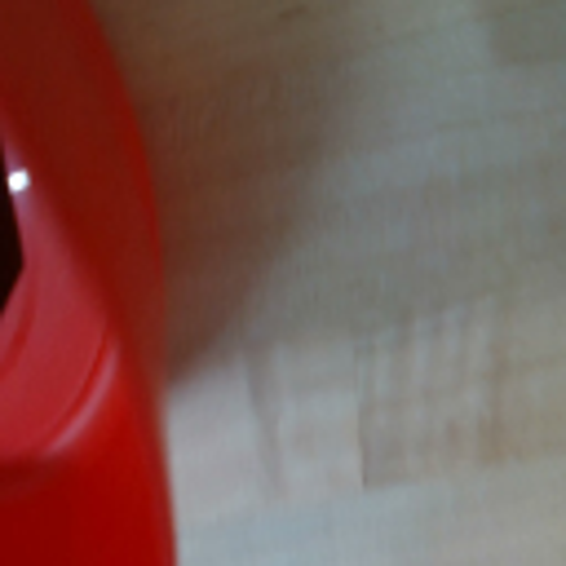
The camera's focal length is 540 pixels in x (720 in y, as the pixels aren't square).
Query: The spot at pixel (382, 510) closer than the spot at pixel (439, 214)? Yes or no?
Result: No
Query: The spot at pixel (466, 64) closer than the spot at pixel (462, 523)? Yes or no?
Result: Yes
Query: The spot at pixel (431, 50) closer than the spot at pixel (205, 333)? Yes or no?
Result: Yes
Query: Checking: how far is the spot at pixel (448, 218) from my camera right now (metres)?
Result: 0.101
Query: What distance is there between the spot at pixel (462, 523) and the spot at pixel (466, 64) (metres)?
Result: 0.082
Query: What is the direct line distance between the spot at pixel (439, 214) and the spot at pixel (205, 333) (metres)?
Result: 0.049
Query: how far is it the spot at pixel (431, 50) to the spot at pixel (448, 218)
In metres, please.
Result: 0.024
